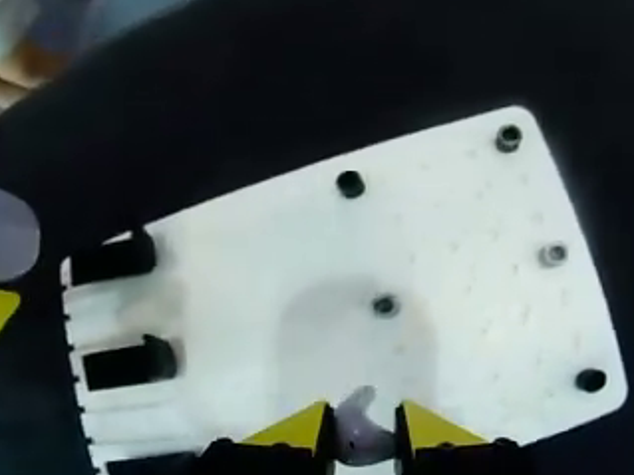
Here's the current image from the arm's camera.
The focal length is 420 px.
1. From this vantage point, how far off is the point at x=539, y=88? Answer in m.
0.192 m, roughly.
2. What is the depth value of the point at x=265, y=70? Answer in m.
0.241 m or so.
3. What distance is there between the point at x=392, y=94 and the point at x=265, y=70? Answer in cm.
Close to 8.1 cm.
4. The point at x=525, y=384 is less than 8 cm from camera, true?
no
